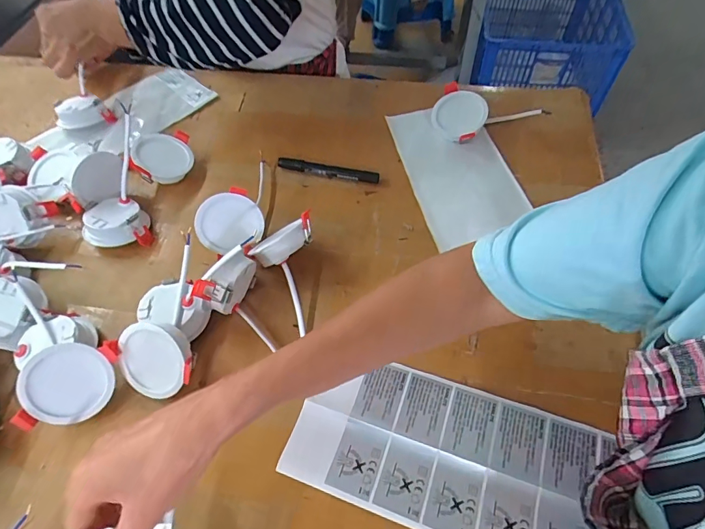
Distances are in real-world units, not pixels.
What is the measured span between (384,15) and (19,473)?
2.506 m

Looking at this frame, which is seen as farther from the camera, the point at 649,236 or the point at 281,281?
the point at 281,281

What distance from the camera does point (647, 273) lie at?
240 mm

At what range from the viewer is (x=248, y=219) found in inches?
18.87

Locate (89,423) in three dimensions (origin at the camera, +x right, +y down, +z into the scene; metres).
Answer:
(-0.242, 0.146, 0.394)

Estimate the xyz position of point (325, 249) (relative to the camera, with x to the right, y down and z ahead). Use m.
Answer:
(-0.031, -0.017, 0.496)

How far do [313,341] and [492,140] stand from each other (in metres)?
0.419

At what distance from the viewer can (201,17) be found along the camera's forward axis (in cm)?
49.0

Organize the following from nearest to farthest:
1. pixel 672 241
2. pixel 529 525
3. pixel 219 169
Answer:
1. pixel 672 241
2. pixel 529 525
3. pixel 219 169

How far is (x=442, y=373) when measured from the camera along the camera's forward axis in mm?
412

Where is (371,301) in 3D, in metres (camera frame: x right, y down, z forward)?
(0.014, 0.027, 0.315)

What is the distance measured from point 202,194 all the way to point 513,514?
1.635 ft

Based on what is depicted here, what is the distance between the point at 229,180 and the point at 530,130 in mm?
426

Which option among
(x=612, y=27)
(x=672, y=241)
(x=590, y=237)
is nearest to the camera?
(x=672, y=241)

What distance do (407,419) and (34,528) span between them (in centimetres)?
32.5

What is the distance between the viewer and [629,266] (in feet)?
0.785

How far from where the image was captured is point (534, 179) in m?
0.544

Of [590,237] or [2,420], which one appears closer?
[590,237]

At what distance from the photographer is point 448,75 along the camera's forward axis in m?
1.875

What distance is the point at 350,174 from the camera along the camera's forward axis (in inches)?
22.15

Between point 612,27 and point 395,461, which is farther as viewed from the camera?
point 612,27

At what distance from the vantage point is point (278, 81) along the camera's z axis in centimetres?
67.8

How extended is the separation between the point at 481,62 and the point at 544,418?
1.425m
